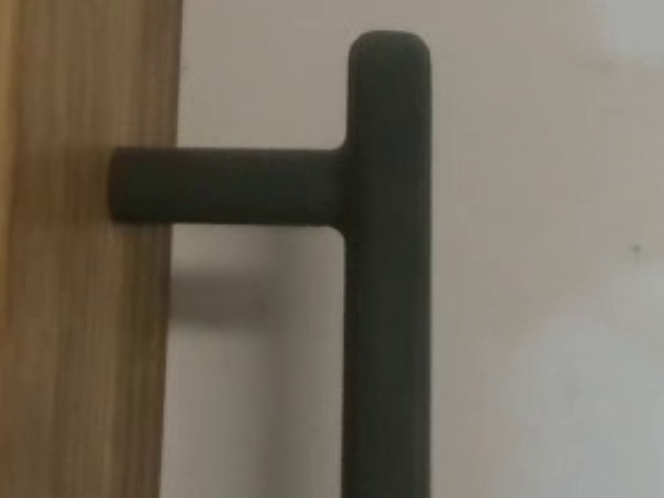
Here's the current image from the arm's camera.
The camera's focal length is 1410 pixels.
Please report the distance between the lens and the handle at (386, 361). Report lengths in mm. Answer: About 229 mm.
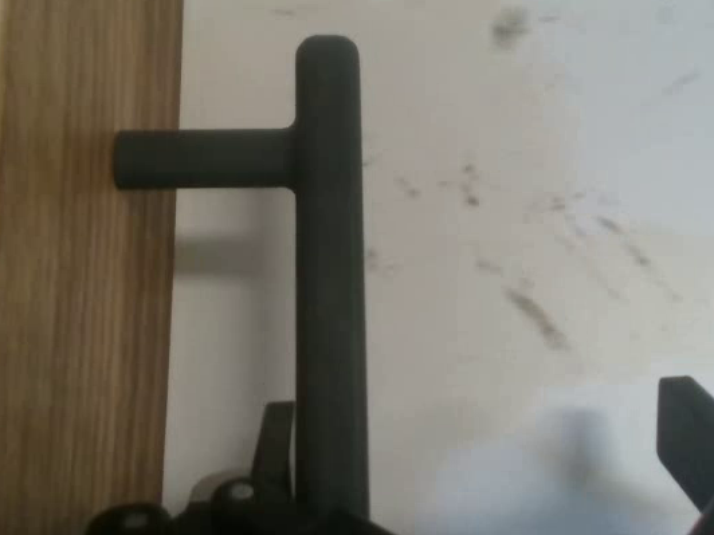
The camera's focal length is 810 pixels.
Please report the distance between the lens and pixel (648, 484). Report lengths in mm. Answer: About 220 mm.
